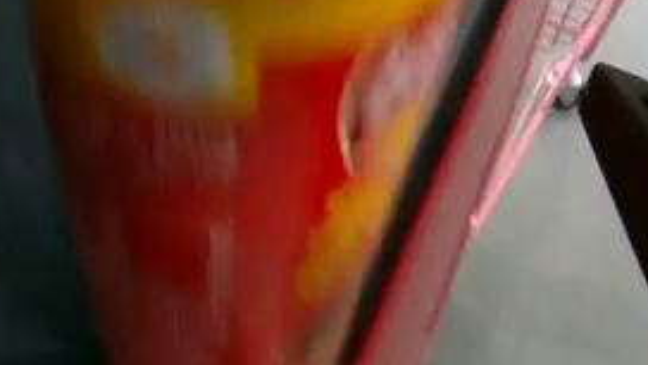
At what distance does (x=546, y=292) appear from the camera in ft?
4.373

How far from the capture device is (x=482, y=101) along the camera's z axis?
12.54 inches

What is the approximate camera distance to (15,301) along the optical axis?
243 millimetres

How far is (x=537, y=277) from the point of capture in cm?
134.6

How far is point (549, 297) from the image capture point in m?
1.336

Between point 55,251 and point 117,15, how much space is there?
0.583 ft

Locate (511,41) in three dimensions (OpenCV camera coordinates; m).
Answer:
(0.078, -0.060, 0.338)

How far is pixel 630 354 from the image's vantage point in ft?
4.067

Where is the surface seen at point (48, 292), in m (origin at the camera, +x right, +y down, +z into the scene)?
(-0.089, 0.036, 0.246)

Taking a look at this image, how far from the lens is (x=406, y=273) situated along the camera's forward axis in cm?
27.0

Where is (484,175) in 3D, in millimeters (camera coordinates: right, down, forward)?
(63, -3, 320)

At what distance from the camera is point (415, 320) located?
27.6cm

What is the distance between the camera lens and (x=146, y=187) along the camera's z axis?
0.121m
